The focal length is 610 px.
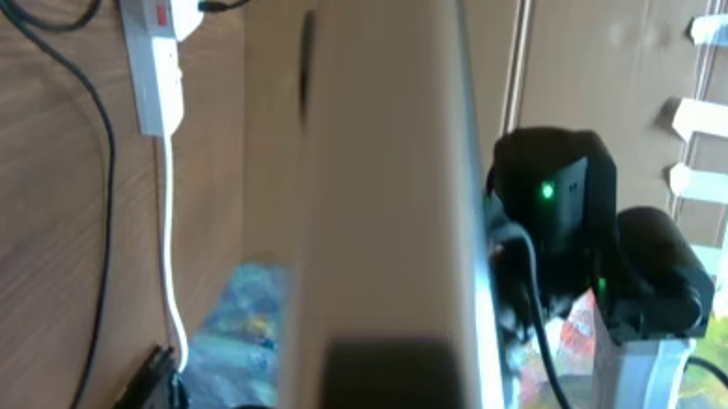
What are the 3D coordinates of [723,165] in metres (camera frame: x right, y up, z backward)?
(0.625, 0.068, -1.015)

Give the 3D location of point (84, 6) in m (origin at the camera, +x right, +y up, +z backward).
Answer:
(-0.206, 0.147, -0.458)

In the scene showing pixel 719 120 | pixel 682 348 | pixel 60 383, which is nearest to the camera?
pixel 682 348

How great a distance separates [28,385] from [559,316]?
0.36 m

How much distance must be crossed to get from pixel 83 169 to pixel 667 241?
0.42 meters

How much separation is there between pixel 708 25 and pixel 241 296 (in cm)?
91.7

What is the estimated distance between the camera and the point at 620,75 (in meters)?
0.97

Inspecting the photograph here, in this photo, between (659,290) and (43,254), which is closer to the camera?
(659,290)

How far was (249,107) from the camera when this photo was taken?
100.3cm

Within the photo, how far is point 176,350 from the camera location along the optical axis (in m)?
0.70

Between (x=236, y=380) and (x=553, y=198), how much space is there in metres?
0.96

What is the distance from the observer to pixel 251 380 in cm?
117.3

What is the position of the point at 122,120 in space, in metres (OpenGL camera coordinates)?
(-0.209, 0.073, -0.537)

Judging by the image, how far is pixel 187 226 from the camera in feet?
2.45

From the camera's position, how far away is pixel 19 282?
15.99 inches

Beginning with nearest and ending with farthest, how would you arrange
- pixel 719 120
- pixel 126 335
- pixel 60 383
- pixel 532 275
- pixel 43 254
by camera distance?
pixel 532 275
pixel 43 254
pixel 60 383
pixel 126 335
pixel 719 120

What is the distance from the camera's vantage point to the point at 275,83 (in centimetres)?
99.0

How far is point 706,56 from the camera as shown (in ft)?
3.13

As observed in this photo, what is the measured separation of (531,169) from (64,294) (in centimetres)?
35.2

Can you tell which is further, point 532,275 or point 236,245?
point 236,245

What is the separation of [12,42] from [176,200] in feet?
1.07

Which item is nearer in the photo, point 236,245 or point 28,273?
point 28,273

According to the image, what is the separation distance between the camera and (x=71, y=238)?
46.7 centimetres
